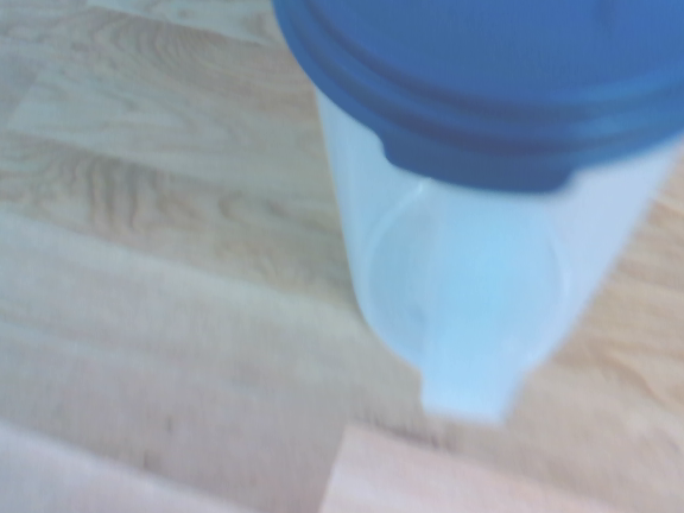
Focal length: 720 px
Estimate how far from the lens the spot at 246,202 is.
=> About 38.9 cm.
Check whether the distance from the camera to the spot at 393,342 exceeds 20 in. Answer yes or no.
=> no
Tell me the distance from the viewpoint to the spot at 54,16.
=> Somewhere near 45.6 cm.
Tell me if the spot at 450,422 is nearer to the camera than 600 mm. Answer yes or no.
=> yes
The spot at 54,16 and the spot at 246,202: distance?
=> ~19.0 cm
